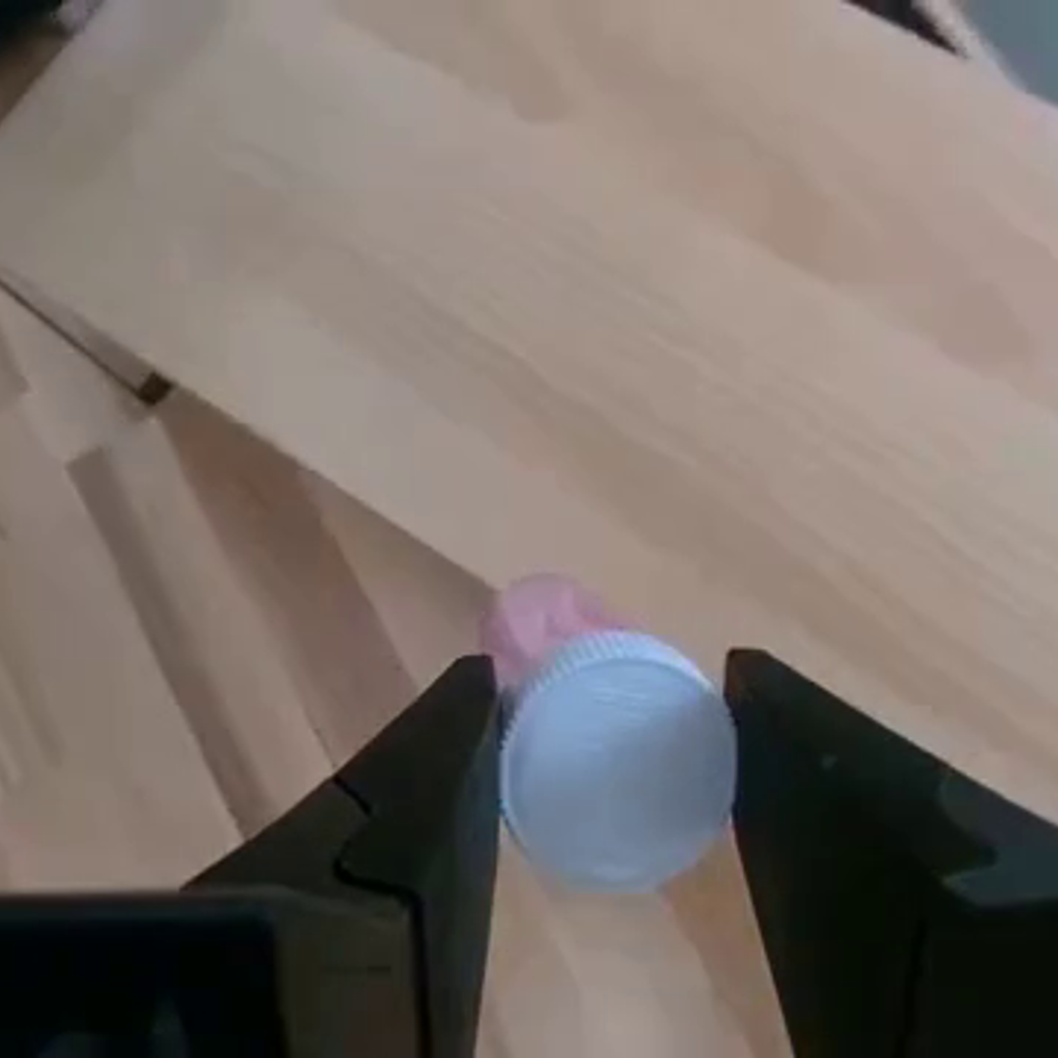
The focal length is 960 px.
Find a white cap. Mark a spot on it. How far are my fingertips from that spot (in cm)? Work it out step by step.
Where the fingertips would meet: pixel (620, 691), depth ~ 10.9 cm
White cap: pixel (621, 736), depth ~ 9.7 cm
Forward = object depth - fingertip depth = 9.7 - 10.9 = -1.2 cm
Right of the fingertips ~ -0.1 cm
Down from the fingertips ~ 0.3 cm
Straight-line distance = sqrt(forward**2 + right**2 + down**2) = sqrt((-1.2)**2 + (-0.1)**2 + 0.3**2) = 1.2 cm
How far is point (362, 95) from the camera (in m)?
0.271
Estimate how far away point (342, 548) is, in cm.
39.4
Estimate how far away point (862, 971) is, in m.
0.068
